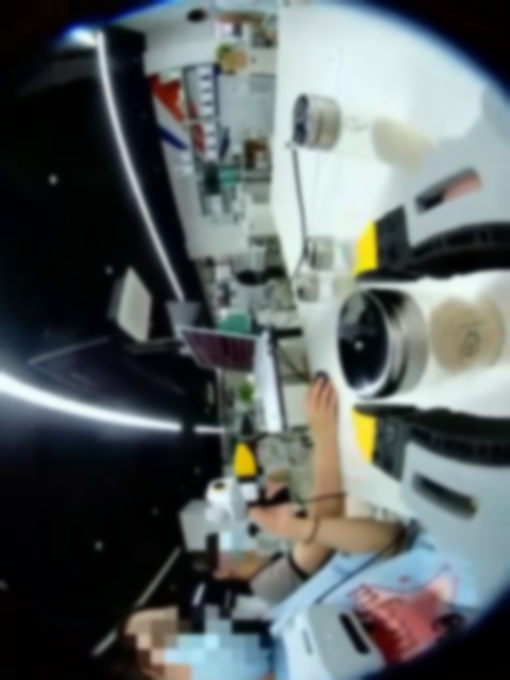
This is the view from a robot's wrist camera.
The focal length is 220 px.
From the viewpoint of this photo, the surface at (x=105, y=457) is 2.09 meters away.
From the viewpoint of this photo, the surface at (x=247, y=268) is 3.83 meters away.
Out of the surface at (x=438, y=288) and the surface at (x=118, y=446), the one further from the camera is the surface at (x=118, y=446).
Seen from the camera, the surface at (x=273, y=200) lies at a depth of 0.89 meters.
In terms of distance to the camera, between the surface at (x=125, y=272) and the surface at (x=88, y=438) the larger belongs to the surface at (x=125, y=272).
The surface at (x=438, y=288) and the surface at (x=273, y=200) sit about 0.97 meters from each other.
